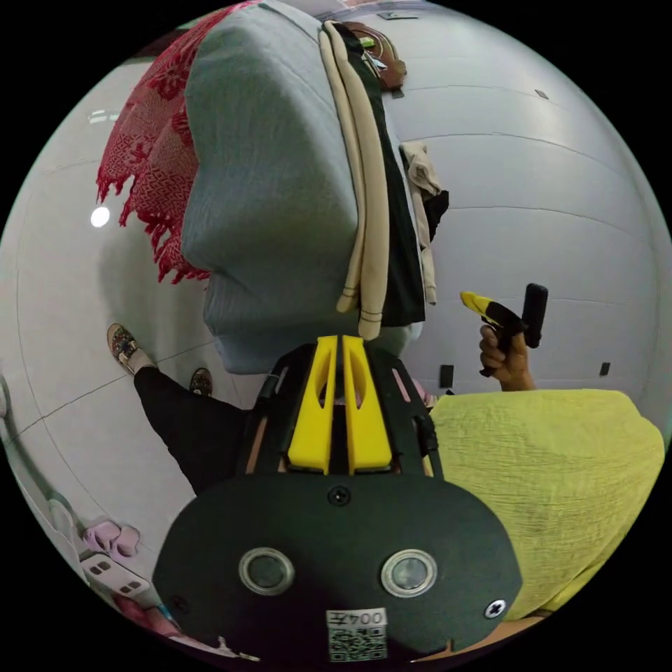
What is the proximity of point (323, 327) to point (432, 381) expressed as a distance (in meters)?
1.291

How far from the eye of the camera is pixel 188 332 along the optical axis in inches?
27.23

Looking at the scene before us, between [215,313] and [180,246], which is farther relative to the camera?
[215,313]

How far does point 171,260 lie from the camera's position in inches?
7.29

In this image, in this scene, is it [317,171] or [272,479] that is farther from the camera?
[317,171]

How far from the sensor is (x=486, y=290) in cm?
102.5

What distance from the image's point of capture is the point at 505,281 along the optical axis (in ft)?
3.117

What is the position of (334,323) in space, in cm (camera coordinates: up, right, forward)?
(2.6, -1.0, 29.2)

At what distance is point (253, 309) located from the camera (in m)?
0.291

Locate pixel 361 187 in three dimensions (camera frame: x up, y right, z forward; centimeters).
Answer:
(13.3, 1.8, 14.1)

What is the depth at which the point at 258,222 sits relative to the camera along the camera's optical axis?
0.140 meters

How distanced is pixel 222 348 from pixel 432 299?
0.865 meters

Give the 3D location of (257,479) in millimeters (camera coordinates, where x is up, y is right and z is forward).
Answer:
(-41, -25, 48)

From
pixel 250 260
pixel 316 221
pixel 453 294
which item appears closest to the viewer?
pixel 316 221

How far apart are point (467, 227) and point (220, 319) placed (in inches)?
54.37

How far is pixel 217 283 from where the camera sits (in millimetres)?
278

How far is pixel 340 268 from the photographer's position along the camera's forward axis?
0.654 feet

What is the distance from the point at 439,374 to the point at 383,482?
1458 mm

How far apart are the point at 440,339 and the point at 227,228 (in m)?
1.353

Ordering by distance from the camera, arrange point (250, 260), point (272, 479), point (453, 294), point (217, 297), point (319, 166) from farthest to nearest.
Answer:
point (453, 294), point (217, 297), point (250, 260), point (319, 166), point (272, 479)

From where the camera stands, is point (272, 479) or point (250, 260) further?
point (250, 260)

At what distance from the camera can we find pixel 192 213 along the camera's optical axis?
5.25 inches

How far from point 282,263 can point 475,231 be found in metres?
1.317
